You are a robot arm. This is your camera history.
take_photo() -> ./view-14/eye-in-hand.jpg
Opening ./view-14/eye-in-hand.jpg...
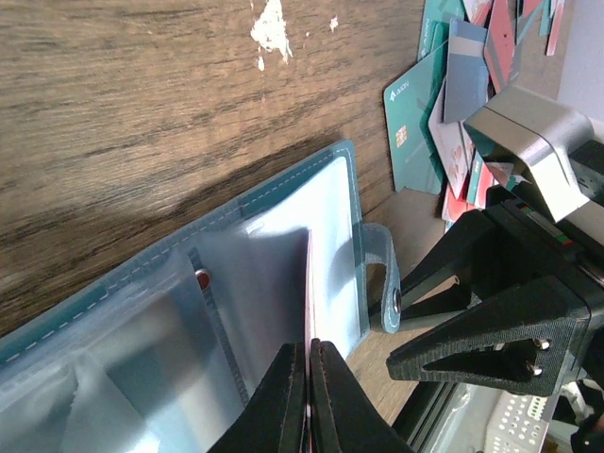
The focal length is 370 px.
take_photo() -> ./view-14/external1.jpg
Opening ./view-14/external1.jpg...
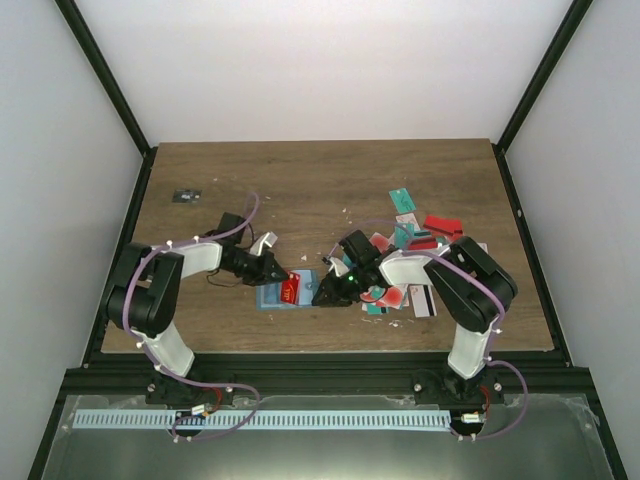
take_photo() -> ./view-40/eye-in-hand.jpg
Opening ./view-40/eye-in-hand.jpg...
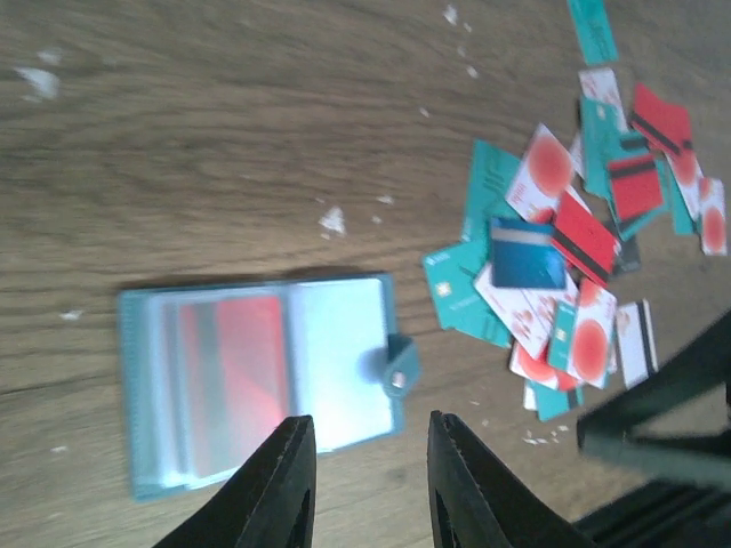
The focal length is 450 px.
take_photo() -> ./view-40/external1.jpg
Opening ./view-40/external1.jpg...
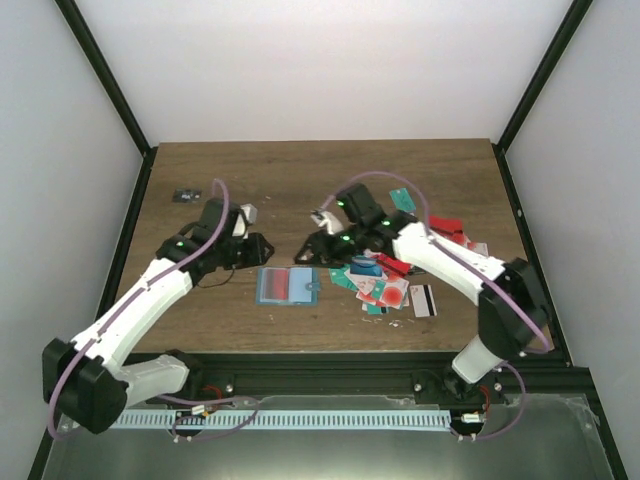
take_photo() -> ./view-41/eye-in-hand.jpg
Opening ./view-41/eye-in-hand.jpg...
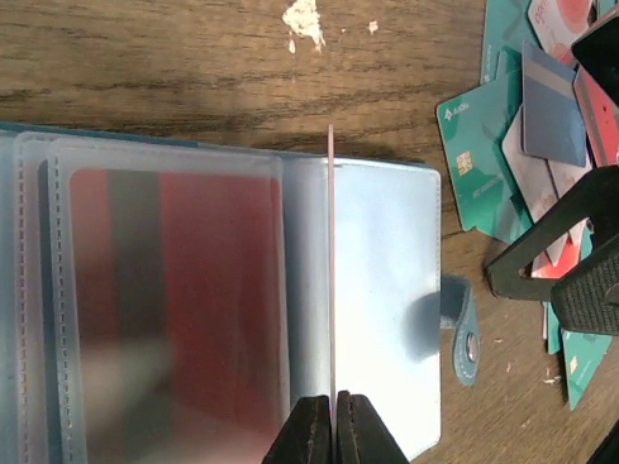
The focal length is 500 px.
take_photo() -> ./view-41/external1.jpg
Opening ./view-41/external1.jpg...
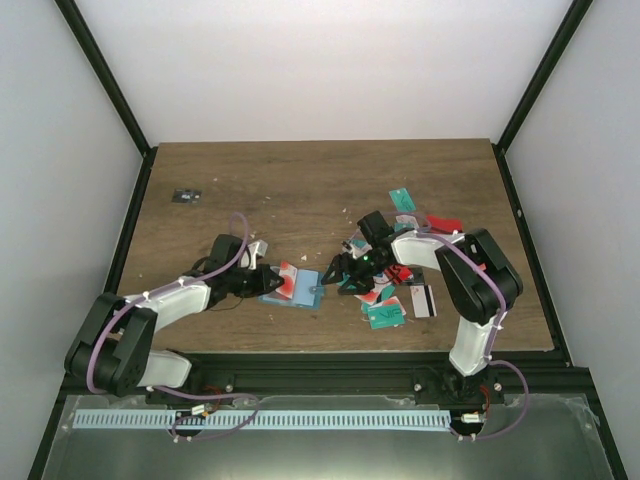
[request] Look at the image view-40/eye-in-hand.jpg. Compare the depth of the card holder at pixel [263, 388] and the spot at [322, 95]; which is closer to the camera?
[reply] card holder at pixel [263, 388]
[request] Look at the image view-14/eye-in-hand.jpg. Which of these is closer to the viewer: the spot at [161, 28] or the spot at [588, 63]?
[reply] spot at [161, 28]
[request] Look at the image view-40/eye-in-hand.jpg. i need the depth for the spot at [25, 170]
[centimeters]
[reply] 20.7
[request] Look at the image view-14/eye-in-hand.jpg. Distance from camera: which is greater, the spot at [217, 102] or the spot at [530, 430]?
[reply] spot at [530, 430]
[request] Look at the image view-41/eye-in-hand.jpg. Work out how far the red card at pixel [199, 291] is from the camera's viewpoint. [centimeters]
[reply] 10.1
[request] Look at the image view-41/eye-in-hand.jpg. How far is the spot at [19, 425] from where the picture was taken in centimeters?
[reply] 8.5
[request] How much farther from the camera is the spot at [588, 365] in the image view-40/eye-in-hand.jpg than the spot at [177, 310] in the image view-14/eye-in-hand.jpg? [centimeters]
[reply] 29.2
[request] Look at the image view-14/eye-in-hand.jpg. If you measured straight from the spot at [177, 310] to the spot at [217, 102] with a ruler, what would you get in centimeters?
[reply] 5.5
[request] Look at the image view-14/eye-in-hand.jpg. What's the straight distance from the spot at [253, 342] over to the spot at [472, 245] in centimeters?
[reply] 12.1
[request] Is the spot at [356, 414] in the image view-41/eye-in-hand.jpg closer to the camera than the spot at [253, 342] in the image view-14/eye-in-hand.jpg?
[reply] yes
